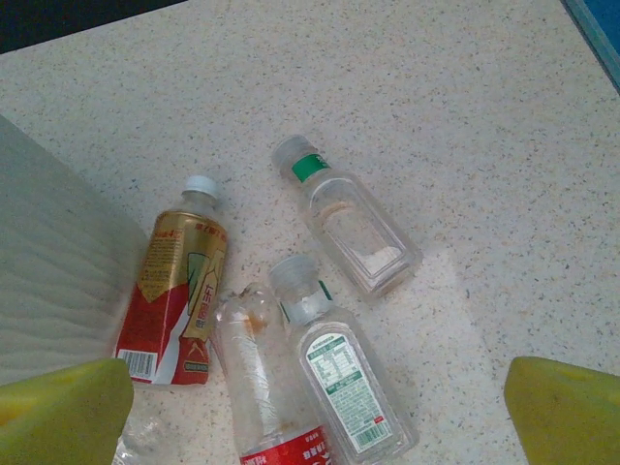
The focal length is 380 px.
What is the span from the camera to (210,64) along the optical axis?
1.481 ft

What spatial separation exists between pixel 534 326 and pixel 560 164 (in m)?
0.155

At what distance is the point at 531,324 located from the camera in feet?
1.006

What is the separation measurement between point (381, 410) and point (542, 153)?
0.279 metres

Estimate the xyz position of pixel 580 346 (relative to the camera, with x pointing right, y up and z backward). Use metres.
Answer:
(0.213, -0.087, -0.296)

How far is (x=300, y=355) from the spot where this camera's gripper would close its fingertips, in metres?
0.185

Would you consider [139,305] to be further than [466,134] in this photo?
No

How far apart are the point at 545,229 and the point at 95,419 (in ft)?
1.176

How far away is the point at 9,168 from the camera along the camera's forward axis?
0.692ft

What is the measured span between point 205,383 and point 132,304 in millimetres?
95

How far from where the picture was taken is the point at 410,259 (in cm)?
28.2

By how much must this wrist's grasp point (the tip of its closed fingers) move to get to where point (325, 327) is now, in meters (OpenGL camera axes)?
(0.009, -0.032, -0.182)

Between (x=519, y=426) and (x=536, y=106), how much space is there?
14.76 inches

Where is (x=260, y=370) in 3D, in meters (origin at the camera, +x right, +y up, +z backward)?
(-0.038, -0.098, -0.277)

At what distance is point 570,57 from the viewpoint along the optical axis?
1.261 feet

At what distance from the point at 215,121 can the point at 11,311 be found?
0.281m

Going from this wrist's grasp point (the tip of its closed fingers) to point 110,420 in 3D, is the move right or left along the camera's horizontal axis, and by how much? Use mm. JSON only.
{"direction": "left", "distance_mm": 47}

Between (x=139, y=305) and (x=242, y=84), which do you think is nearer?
(x=139, y=305)

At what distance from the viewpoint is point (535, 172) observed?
1.146 feet

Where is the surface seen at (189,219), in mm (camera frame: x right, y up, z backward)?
(-101, 14, -312)

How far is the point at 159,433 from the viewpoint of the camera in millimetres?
309

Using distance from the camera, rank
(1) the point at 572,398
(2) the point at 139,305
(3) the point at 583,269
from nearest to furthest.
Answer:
1. (1) the point at 572,398
2. (2) the point at 139,305
3. (3) the point at 583,269

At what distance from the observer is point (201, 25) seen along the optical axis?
0.476 metres

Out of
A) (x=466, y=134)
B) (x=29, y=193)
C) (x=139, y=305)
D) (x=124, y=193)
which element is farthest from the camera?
(x=124, y=193)

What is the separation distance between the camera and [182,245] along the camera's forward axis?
0.303 m

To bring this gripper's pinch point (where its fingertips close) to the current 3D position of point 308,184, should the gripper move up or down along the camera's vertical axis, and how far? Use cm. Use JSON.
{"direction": "up", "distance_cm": 7.8}

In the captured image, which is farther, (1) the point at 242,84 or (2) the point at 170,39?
(2) the point at 170,39
